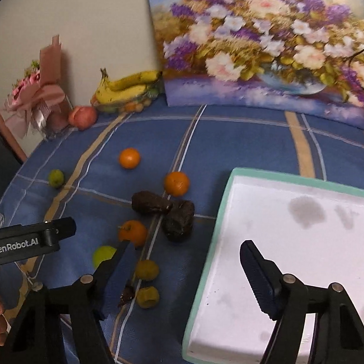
The camera's distance to pixel (225, 115) is greater than its distance to pixel (108, 291) by 30.2 centimeters.
The camera's distance to pixel (43, 103) is greater than its distance to pixel (53, 262) by 16.3 centimeters.
The camera's distance to pixel (193, 169) is greater than its distance to the empty white tray at (216, 228) by 9.5 centimeters.
The camera's distance to pixel (149, 130) is greater than its distance to pixel (315, 140) by 11.1 centimeters.
Measured point to point, the empty white tray at (216, 228) and pixel (108, 291) are 13.9 centimeters apart.
